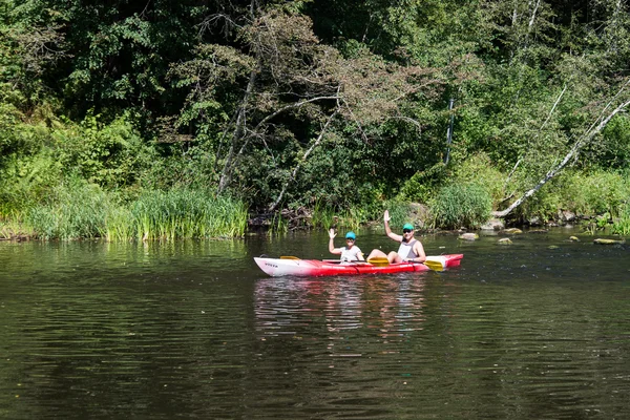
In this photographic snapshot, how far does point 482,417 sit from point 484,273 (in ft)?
31.9

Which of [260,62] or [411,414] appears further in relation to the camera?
[260,62]

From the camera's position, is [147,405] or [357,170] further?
[357,170]

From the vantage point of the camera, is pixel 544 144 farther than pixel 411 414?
Yes

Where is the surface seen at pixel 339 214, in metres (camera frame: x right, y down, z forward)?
(0.82, 0.16, 29.09)

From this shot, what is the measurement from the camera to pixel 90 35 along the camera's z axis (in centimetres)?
2897

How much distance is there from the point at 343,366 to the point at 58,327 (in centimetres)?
430

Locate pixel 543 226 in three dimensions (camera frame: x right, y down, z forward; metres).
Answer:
(7.52, 0.54, 28.72)

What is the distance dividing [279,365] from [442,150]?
23.5m

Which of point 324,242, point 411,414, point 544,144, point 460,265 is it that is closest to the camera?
point 411,414

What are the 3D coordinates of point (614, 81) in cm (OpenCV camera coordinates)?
(1208, -518, 3516)

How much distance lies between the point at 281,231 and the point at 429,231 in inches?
181

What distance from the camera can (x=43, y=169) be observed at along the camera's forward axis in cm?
2669

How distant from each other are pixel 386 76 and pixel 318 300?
1582 centimetres

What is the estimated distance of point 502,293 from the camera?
14.2 m

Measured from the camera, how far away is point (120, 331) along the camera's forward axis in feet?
36.2

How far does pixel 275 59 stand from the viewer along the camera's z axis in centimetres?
2691

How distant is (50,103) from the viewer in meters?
30.3

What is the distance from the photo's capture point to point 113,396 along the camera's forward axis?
7914 millimetres

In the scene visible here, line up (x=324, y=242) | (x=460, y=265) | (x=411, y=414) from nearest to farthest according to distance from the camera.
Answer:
1. (x=411, y=414)
2. (x=460, y=265)
3. (x=324, y=242)

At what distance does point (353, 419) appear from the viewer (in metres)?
7.19

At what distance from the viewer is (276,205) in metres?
28.4

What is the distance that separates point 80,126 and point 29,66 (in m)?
2.52
